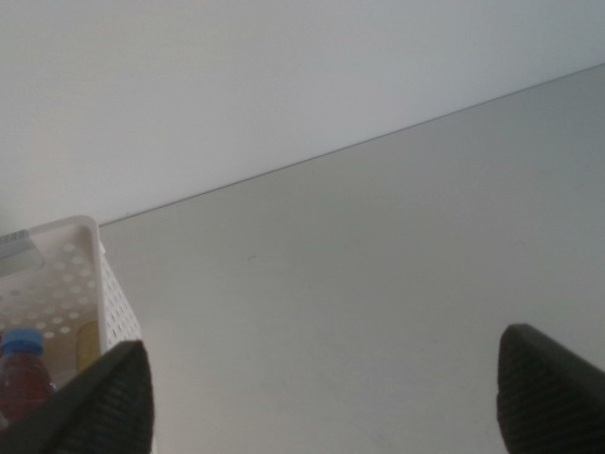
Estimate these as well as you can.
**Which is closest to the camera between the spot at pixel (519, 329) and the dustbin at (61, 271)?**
The spot at pixel (519, 329)

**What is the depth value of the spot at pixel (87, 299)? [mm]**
535mm

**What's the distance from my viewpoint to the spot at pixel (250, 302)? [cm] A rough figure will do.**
58cm

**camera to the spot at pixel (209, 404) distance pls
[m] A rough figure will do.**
0.51m

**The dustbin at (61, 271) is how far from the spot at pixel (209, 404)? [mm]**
173mm

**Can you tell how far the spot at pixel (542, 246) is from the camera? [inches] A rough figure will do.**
22in

